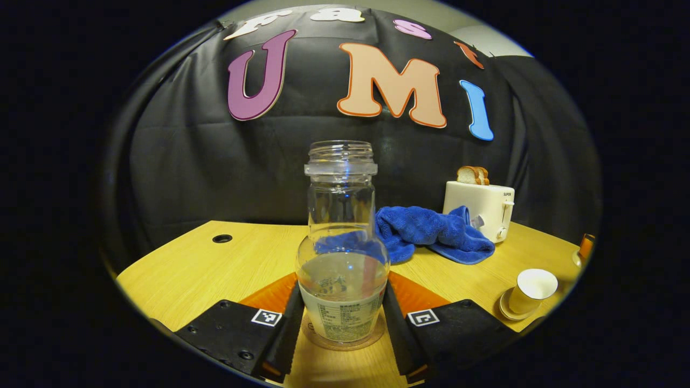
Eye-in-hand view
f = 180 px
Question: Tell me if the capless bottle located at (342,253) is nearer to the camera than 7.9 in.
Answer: Yes

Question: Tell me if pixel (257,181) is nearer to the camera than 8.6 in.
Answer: No

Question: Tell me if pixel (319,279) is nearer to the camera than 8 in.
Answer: Yes

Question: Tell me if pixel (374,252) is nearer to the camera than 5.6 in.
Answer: Yes

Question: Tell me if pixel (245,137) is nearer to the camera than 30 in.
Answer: Yes

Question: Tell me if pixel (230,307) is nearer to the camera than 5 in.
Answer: Yes

